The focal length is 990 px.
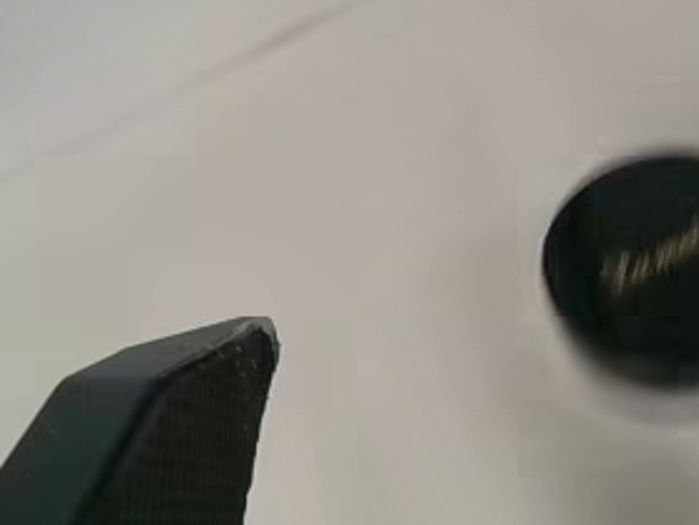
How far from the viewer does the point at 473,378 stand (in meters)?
0.214

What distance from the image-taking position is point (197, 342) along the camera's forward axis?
92mm

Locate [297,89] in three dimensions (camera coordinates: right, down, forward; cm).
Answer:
(-1.4, -5.0, 28.9)

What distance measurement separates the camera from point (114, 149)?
302 millimetres

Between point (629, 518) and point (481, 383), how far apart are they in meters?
0.044

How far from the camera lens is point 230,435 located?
0.090 metres

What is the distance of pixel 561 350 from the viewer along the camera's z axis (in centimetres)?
21.1

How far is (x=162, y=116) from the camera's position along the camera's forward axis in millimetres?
303

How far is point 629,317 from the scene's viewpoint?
18.4 centimetres

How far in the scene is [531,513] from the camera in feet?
0.636

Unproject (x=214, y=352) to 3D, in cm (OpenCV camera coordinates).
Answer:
(-1.1, 0.8, 8.8)

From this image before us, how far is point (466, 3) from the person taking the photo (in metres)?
0.285

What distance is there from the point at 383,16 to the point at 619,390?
147mm

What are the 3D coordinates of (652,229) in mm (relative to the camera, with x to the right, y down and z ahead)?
(60, -7, 192)
